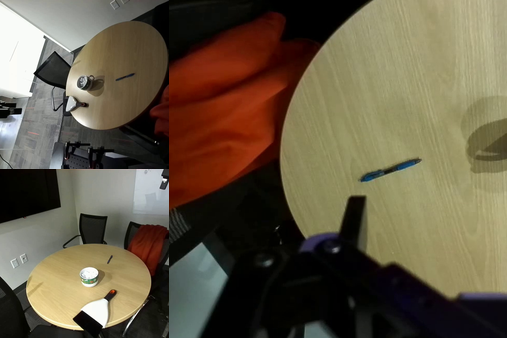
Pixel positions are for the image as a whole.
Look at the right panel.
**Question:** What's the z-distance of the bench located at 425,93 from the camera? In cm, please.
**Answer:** 69.1

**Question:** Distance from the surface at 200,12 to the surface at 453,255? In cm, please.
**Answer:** 75.2

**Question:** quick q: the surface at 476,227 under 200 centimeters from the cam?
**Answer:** Yes.

